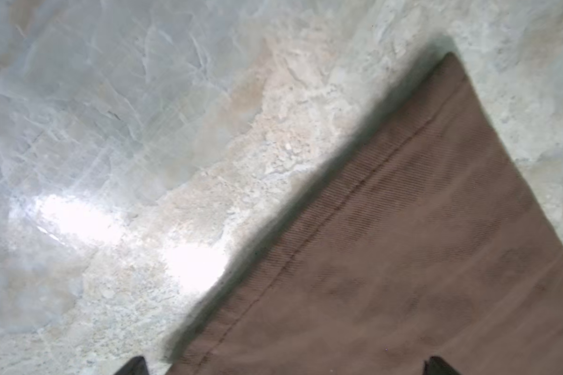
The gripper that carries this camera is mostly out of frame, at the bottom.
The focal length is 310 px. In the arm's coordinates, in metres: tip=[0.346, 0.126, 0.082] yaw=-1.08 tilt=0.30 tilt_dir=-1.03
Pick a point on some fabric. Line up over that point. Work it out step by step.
Fabric: at (418, 264)
Spot straight below the gripper: (238, 234)
Error right in the picture ~ 0.115 m
Error up in the picture ~ -0.042 m
Picture right, in the arm's axes = (cos(yaw), sin(yaw)) = (cos(-1.08), sin(-1.08)) = (0.471, -0.882)
Picture up, in the arm's axes = (-sin(yaw), cos(yaw)) = (0.882, 0.471)
Move = error right * picture right + error up * picture up = 0.115 * (0.471, -0.882) + (-0.042) * (0.882, 0.471) = (0.017, -0.121) m
New position = tip + move = (0.346, 0.126) + (0.017, -0.121) = (0.363, 0.005) m
Distance to move = sqrt(0.017**2 + (-0.121)**2) = 0.122 m
Lined up before moving (within 0.02 m)? 0.122 >= 0.02, so no
